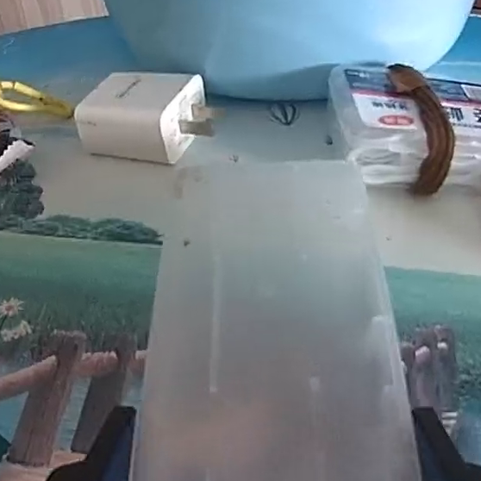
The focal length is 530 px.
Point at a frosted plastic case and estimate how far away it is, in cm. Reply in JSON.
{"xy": [277, 433], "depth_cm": 10.1}
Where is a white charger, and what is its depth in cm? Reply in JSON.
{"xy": [148, 117], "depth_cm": 19.5}
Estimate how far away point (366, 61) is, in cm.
20.6
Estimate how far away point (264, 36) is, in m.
0.192
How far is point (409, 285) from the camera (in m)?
0.167
